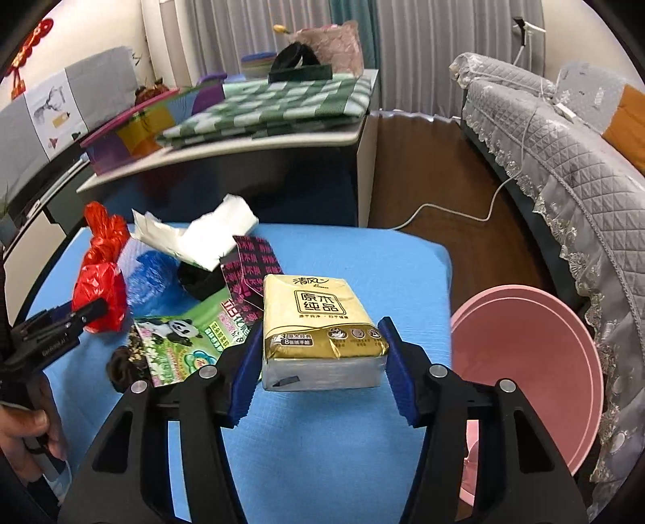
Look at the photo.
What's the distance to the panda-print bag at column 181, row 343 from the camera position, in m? 0.157
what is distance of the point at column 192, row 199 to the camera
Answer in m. 0.276
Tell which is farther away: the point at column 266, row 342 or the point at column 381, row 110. point at column 381, row 110
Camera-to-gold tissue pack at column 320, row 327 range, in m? 0.104
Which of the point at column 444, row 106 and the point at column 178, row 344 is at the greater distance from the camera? point at column 444, row 106
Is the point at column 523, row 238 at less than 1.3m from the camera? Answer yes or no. Yes.
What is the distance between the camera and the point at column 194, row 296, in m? 0.212
